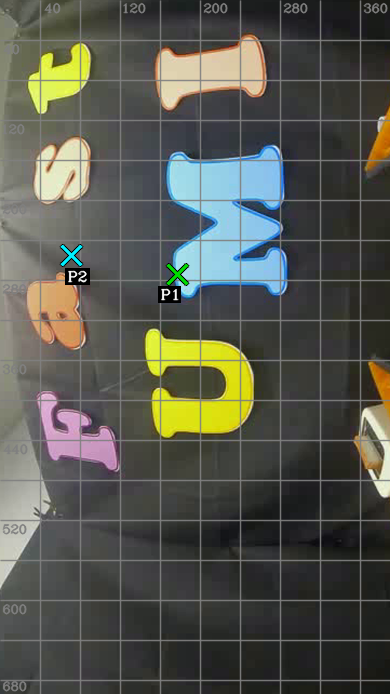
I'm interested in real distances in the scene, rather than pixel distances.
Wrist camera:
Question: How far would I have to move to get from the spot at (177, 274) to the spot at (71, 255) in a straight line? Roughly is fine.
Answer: approx. 0.37 m

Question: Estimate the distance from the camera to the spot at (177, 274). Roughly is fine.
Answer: approx. 0.84 m

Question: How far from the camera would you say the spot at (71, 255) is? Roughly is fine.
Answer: approx. 0.92 m

